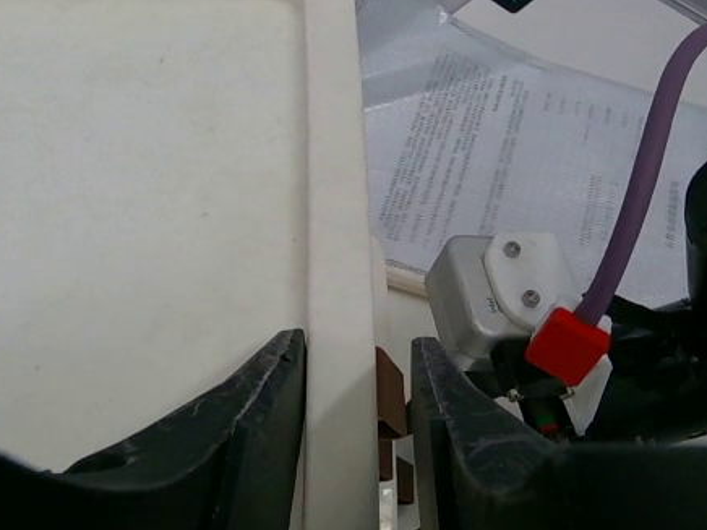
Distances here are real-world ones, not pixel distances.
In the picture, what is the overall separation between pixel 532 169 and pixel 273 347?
0.375 meters

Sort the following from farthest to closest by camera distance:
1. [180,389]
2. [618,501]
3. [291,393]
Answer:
[180,389]
[291,393]
[618,501]

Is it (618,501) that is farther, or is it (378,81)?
(378,81)

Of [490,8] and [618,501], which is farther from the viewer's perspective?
[490,8]

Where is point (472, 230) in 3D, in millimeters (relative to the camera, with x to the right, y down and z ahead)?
(83, -24, 440)

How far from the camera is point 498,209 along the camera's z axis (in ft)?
1.475

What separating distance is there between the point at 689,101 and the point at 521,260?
39.1 centimetres

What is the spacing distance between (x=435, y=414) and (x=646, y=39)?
54.7cm

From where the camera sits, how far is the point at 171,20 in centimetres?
19.1

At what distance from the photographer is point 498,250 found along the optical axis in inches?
8.20

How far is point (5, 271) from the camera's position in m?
0.154

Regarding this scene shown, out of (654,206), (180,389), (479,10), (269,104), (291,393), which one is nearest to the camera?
(291,393)

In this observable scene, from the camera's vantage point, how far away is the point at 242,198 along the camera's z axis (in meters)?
0.167

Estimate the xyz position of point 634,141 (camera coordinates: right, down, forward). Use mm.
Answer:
(217, -95, 481)

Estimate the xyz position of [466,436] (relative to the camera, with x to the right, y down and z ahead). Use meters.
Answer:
(0.015, 0.023, 0.085)

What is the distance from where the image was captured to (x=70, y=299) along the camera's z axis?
0.500 ft

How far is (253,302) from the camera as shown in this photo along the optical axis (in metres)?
0.154

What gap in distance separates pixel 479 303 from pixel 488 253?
0.018 meters

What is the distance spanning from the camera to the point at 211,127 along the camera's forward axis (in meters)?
0.176

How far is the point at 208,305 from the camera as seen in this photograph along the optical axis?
0.153m

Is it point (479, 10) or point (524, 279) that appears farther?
point (479, 10)

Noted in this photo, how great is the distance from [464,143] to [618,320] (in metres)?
0.256
